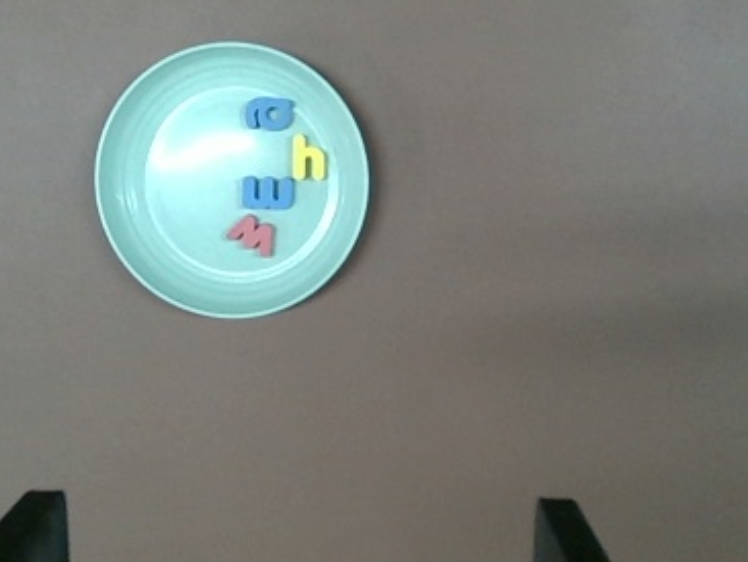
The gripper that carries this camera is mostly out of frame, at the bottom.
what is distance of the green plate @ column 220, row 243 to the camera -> roughly 24 inches
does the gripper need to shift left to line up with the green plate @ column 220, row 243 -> yes
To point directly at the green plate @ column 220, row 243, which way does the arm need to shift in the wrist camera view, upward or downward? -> up
